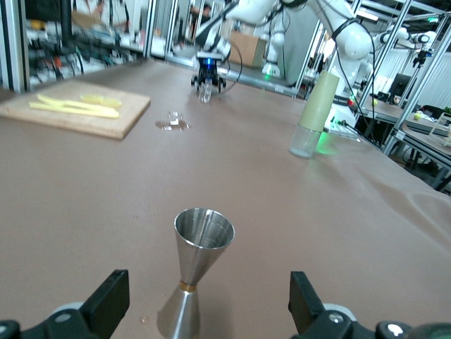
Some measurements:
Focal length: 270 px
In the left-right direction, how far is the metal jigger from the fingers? Left: 0.9cm
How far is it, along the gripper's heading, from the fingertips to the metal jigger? 6.1cm
